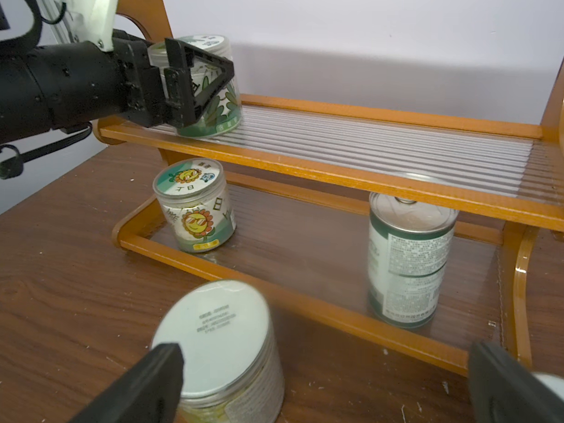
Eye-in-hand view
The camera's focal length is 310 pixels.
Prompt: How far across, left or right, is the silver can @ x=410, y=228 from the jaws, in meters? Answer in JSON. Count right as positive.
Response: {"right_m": 0.078}

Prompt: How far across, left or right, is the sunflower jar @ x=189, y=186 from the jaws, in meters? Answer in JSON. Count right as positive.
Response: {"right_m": -0.148}

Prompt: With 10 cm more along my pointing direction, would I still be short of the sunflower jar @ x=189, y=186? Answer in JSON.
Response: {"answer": true}

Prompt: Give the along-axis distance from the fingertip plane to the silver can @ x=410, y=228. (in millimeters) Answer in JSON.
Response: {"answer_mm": 149}

